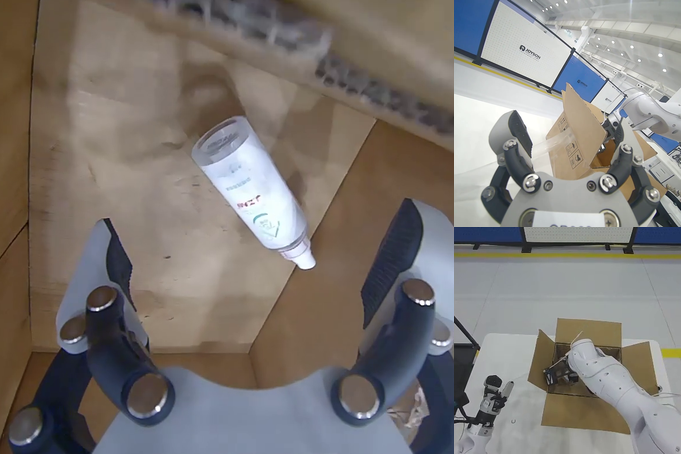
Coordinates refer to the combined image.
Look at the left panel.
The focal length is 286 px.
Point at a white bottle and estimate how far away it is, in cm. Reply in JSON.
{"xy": [251, 185], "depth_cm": 17.4}
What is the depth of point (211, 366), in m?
0.300
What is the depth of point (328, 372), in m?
0.062
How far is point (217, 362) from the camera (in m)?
0.306
